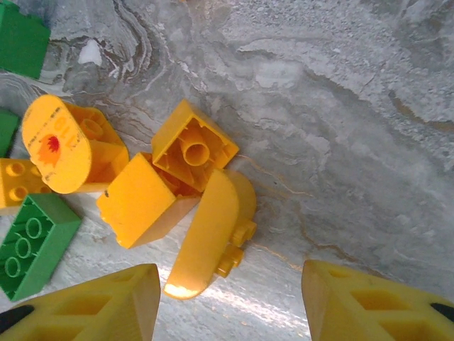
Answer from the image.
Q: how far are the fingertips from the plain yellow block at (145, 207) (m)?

0.060

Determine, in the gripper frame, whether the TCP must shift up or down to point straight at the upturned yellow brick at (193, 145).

up

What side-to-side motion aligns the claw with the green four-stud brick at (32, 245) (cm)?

left 12.3

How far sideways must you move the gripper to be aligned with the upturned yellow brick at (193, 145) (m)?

left 0.019

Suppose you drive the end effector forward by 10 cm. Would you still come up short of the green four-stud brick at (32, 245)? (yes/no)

No.

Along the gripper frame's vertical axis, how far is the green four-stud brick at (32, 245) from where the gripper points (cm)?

down 4.3

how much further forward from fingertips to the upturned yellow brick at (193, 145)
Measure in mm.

65

